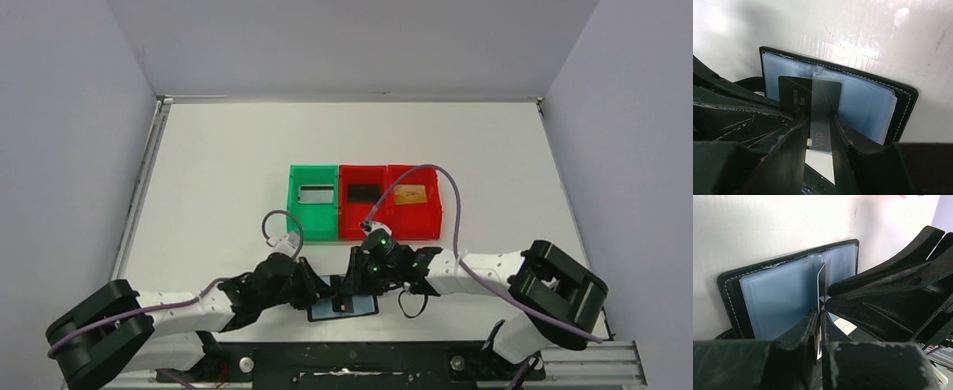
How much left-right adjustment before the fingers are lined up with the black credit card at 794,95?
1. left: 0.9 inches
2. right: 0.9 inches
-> 1
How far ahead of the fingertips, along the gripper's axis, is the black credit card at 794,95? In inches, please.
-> 0.5 inches
